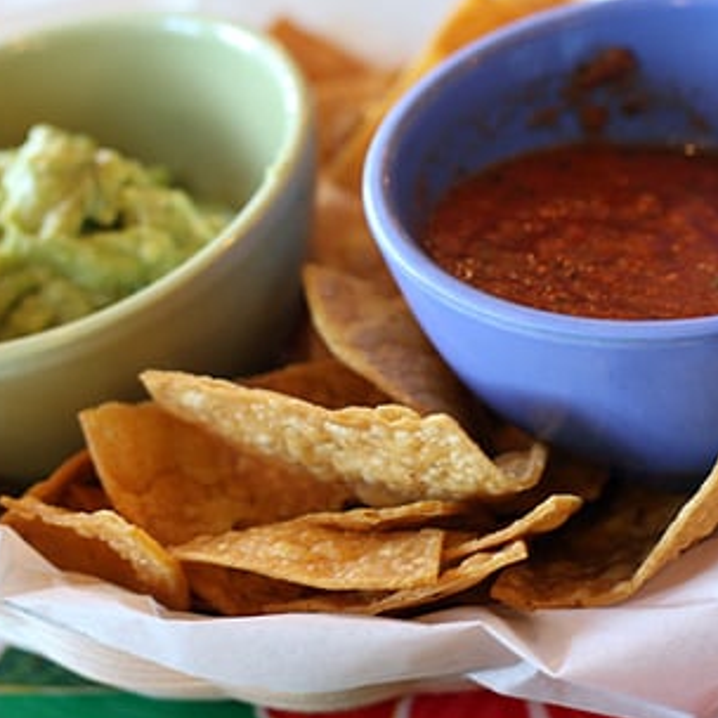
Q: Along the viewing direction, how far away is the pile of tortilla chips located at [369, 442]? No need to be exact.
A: 0.38 m
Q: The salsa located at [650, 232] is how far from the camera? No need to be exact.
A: 0.41 m
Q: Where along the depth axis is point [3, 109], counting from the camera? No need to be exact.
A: 0.49 m
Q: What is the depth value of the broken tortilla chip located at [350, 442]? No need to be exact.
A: 0.38 m
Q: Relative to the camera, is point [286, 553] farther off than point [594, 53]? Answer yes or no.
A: No
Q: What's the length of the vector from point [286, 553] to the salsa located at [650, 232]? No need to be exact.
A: 0.09 m
